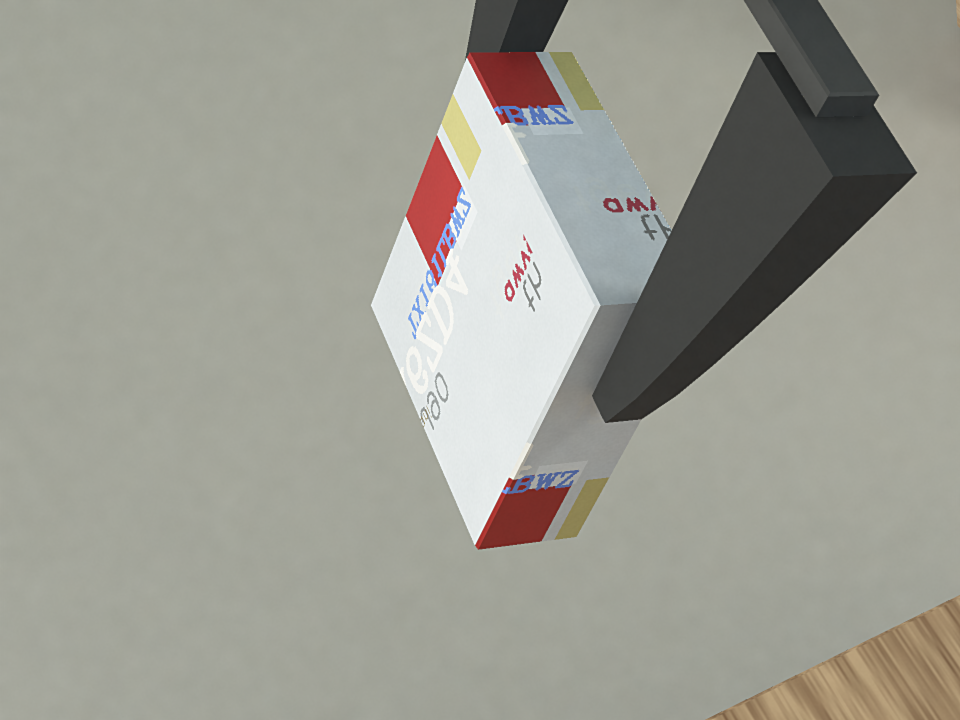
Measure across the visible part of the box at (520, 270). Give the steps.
True size ≈ 11.5 cm
Edges: (476, 546), (556, 52)
Size in pixels = sqrt((556 - 476)^2 + (546 - 52)^2) = 500 px
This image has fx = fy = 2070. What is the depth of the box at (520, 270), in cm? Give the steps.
Depth = focal length * true size / size in pixels = 2070 * 11.5 / 500 = 47.6 cm
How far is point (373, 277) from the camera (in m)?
1.632
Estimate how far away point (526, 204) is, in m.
0.446
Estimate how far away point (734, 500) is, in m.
1.429
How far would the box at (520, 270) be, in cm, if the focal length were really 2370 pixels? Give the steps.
Depth = focal length * true size / size in pixels = 2370 * 11.5 / 500 = 54.5 cm
